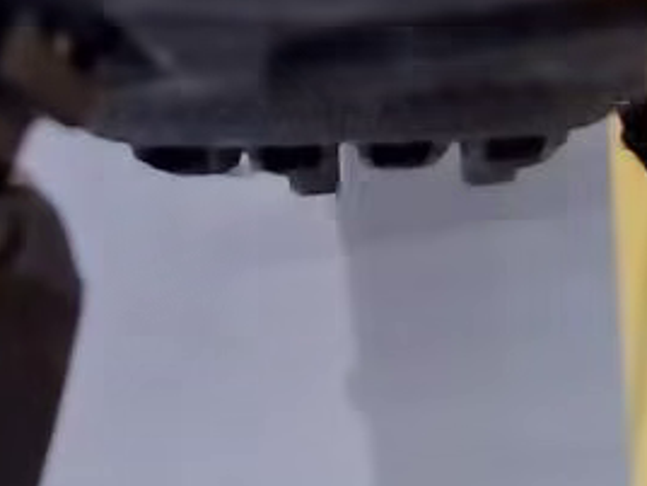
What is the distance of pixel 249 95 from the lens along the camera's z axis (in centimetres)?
6.8

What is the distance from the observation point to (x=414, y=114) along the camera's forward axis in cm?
7.2

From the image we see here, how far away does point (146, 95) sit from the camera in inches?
2.66

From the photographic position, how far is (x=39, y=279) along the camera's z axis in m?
0.061

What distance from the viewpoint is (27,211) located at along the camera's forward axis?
0.198 ft

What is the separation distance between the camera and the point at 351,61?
0.062 meters

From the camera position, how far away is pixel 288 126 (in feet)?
0.244
